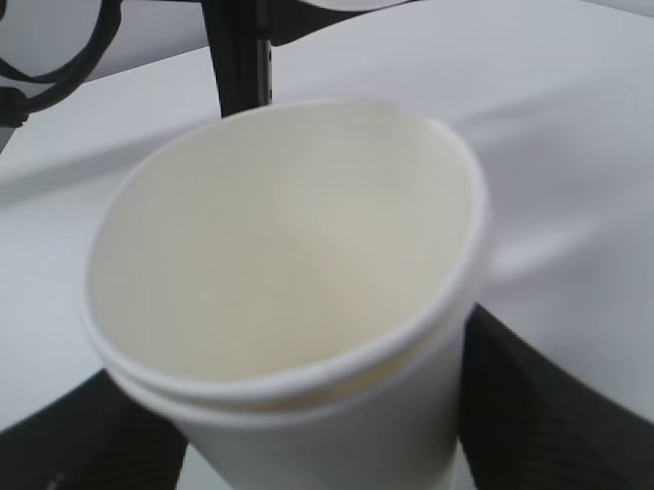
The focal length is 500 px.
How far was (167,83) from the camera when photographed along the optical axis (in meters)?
0.609

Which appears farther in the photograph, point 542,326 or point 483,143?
point 483,143

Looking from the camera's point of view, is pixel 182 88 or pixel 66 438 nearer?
pixel 66 438

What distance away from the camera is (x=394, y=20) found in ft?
2.035

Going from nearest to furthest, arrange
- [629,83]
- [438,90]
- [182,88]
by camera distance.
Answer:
1. [629,83]
2. [438,90]
3. [182,88]

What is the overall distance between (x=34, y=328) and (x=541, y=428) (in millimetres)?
286

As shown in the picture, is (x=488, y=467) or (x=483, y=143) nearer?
(x=488, y=467)

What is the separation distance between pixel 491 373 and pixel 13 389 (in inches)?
9.71

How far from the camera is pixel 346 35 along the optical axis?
0.616m

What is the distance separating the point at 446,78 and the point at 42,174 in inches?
14.80

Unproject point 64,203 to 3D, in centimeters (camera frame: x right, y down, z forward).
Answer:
(-21.1, -1.8, 40.4)

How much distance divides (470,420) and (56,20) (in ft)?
2.246

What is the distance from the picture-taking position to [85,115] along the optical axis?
57.6 centimetres

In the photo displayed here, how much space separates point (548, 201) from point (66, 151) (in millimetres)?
442

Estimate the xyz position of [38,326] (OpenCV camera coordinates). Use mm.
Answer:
(-163, 56, 284)

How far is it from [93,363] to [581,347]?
0.222 metres

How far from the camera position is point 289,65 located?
56.7 cm

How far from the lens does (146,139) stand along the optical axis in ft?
1.567

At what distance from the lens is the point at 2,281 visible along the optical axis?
13.01 inches

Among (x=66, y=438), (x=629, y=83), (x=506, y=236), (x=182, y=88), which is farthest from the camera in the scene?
(x=182, y=88)

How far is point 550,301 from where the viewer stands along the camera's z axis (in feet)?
0.719

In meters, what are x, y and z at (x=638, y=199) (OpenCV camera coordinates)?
(0.159, -0.014, 0.260)

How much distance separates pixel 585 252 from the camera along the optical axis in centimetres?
23.8
